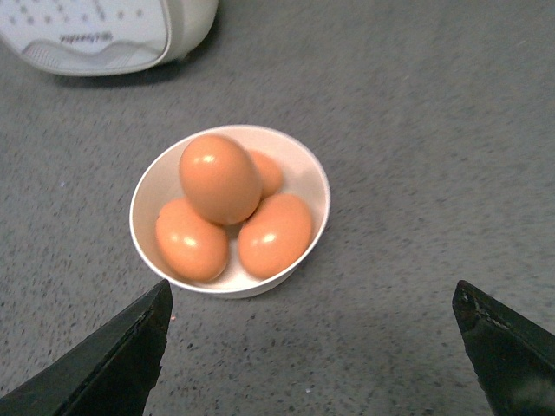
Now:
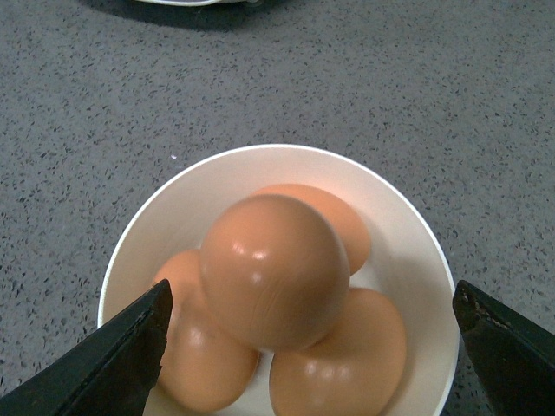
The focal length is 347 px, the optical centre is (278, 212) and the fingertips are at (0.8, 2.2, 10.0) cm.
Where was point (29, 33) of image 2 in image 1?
[29, 114]
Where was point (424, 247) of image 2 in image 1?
[311, 166]
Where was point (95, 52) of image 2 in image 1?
[80, 114]
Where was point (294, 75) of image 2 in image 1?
[220, 97]
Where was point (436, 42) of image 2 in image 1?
[311, 56]
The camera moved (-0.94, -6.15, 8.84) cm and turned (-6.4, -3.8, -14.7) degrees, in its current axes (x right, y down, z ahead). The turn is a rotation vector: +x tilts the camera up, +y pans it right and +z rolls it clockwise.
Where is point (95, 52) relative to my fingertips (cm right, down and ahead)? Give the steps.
Match in image 1: (80, 114)
Lens distortion: small
Without the rotation = (80, 114) rotated by (6.4, 3.8, 14.7) degrees = (137, 29)
Parallax in x = 137 − 95 = 42 px
Pixels from centre = 137 − 278 = -141 px
Depth = (focal length × move right − pixels from centre × move ahead) / parallax = (347 × (-0.94) − (-141) × 8.84) / 42 = (-326.18 − (-1246.44)) / 42 = 920.26 / 42 = 21.9 cm
Right of the camera ≈ -11.6 cm
Down from the camera ≈ -10.3 cm
Offset = (right, down, depth) − fingertips = (-11.6, -10.3, 21.9) − (0.8, 2.2, 10.0) = (-12.4, -12.5, 11.9) cm
Between the fingers? no
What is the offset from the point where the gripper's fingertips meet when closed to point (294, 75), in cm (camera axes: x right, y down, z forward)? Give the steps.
Match in image 1: (220, 97)
Lens distortion: small
Without the rotation = (220, 97) rotated by (6.4, 3.8, 14.7) degrees = (278, 45)
Parallax in y = 45 − 75 = -30 px
Pixels from centre = 45 − 212 = -167 px
Depth = (focal length × move down − pixels from centre × move ahead) / parallax = (347 × (-6.15) − (-167) × 8.84) / (-30) = (-2134.05 − (-1476.28)) / (-30) = -657.77 / (-30) = 21.9 cm
Right of the camera = (x − centre x) × depth / focal length = (294 − 278) × 21.9 / 347 = 1.0 cm
Down from the camera = (y − centre y) × depth / focal length = (75 − 212) × 21.9 / 347 = -8.6 cm
Offset = (right, down, depth) − fingertips = (1.0, -8.6, 21.9) − (0.8, 2.2, 10.0) = (0.2, -10.8, 11.9) cm
Between the fingers? no
